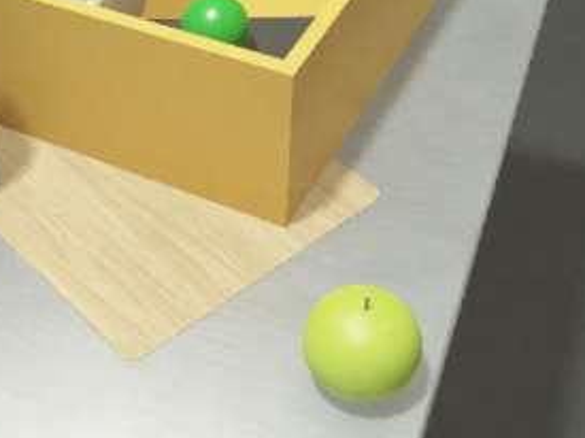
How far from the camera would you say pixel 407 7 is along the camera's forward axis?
807 millimetres

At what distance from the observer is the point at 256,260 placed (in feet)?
2.276

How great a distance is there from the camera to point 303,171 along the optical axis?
70.6 centimetres

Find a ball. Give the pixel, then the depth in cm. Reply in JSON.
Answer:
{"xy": [218, 20], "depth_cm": 77.1}

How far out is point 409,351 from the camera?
1.970 ft

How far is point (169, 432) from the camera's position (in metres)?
0.609

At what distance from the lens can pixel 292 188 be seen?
2.286 ft

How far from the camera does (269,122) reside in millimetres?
657

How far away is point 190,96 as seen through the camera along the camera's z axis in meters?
0.670
